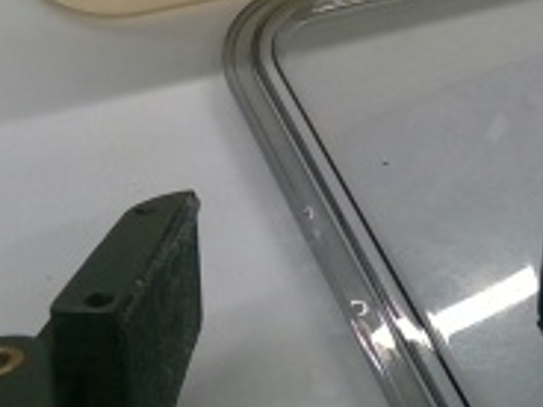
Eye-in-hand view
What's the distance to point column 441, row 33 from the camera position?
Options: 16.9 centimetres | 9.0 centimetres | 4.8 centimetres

16.9 centimetres

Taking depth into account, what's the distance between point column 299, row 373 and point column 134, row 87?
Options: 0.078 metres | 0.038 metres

0.078 metres

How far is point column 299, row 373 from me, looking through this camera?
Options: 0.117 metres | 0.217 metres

0.117 metres

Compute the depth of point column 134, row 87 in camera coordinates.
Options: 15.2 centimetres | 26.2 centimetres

15.2 centimetres

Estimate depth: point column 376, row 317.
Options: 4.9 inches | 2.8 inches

4.9 inches

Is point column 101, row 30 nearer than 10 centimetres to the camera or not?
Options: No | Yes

No

